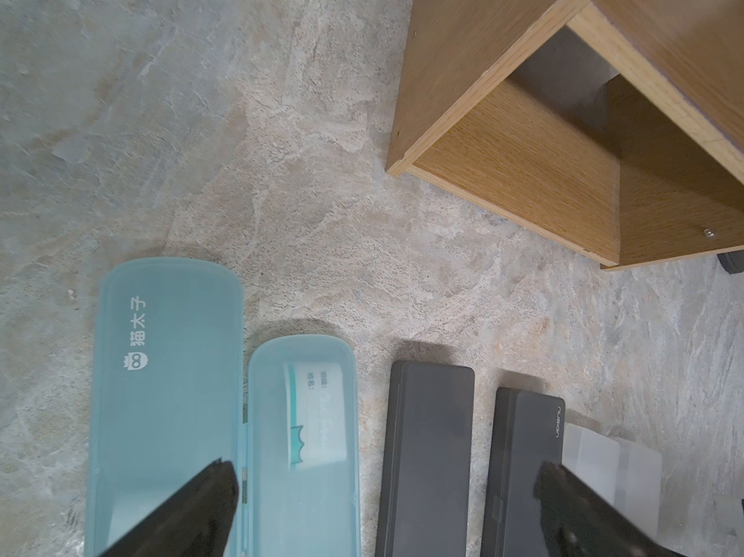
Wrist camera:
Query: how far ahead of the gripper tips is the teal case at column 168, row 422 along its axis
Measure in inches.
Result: Approx. 2.7 inches
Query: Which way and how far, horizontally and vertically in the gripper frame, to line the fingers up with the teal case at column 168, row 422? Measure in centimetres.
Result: Left by 12.4 centimetres / down by 5.8 centimetres
